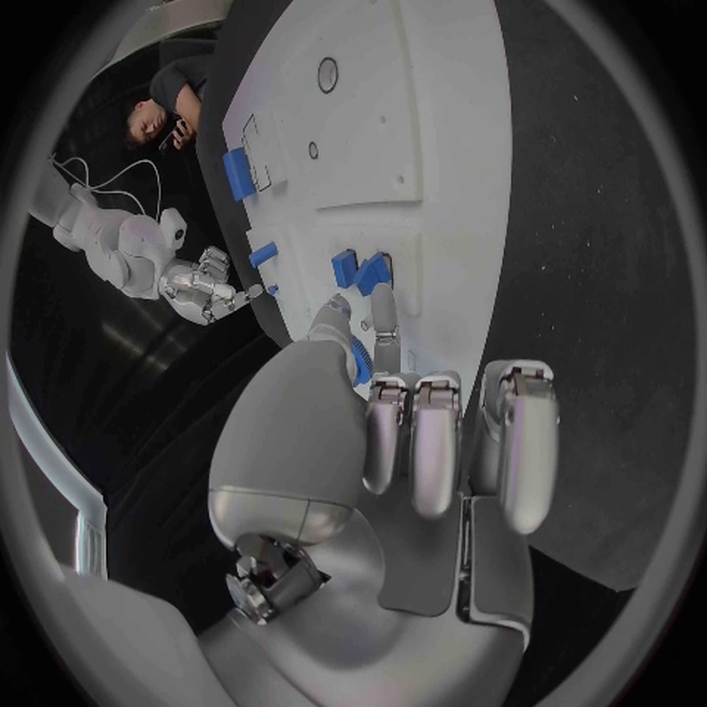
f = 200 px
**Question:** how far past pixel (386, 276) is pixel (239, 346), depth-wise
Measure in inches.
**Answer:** 40.1 inches

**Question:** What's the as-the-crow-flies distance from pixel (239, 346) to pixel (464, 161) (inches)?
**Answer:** 53.3 inches

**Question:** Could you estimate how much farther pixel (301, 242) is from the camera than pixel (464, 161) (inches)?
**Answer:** 5.6 inches

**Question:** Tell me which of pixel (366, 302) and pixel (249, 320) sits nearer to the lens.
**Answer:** Pixel (366, 302)

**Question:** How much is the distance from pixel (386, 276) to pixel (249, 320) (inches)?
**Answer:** 50.2 inches

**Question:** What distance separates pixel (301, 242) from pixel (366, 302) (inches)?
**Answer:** 4.2 inches

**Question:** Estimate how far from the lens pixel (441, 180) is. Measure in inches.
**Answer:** 3.5 inches

